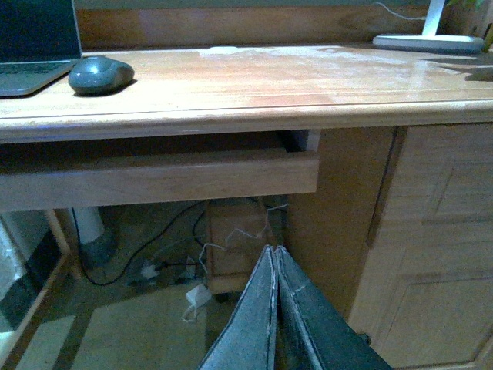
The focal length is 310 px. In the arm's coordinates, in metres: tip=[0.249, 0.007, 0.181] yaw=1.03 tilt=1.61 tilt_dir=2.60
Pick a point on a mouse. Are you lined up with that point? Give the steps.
Mouse: pixel (96, 75)
Spot straight below the gripper: (270, 322)
Gap right in the image: about -0.187 m
Gap up in the image: about 0.308 m
Image right, in the arm's axes = (cos(yaw), sin(yaw)) = (cos(1.03), sin(1.03)) = (0.515, 0.857)
Image up, in the arm's axes = (-sin(yaw), cos(yaw)) = (-0.857, 0.515)
Move = gap right * image right + gap up * image up = -0.187 * (0.515, 0.857) + 0.308 * (-0.857, 0.515) = (-0.360, -0.002) m
Goal = tip + move = (0.249, 0.007) + (-0.360, -0.002) = (-0.111, 0.005) m
Length of the move = sqrt((-0.360)^2 + (-0.002)^2) = 0.360 m
Lined up (within 0.02 m)? 0.360 >= 0.02, so no
